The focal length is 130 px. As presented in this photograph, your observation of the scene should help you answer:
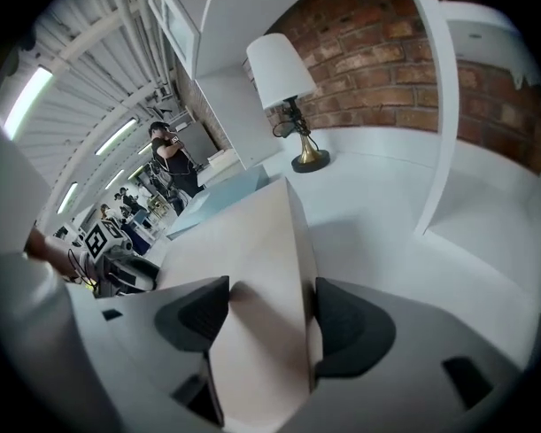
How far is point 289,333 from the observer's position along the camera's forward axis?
64mm

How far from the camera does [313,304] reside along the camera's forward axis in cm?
8.5

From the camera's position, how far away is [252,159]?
67.1 centimetres

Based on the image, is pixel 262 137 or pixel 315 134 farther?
pixel 262 137

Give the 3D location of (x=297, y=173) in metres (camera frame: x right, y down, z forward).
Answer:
(0.086, -0.140, 0.414)

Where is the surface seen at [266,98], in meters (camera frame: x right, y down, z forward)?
(-0.009, -0.288, 0.263)

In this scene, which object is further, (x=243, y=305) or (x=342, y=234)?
(x=342, y=234)

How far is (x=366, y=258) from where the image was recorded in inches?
6.23

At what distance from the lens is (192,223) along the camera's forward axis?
0.328 meters

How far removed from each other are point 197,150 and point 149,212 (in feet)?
7.927

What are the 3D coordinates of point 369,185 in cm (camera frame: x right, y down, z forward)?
(21.3, -6.6, 24.5)

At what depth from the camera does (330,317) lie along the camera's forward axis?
64 mm

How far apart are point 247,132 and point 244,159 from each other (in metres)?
0.140

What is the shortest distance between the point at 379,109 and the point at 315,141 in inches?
10.04

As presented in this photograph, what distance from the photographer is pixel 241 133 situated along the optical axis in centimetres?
58.5

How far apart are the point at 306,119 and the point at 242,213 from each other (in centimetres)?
60.0

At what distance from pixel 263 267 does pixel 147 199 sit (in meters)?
4.288

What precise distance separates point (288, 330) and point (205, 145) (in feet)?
9.362

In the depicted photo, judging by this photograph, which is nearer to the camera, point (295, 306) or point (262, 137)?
point (295, 306)

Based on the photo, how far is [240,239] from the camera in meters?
0.126

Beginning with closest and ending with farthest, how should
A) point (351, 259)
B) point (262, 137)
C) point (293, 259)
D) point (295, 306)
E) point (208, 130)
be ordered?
point (295, 306) < point (293, 259) < point (351, 259) < point (262, 137) < point (208, 130)

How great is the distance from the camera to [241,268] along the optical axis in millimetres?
108

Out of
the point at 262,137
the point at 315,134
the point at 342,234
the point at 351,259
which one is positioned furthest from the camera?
the point at 262,137
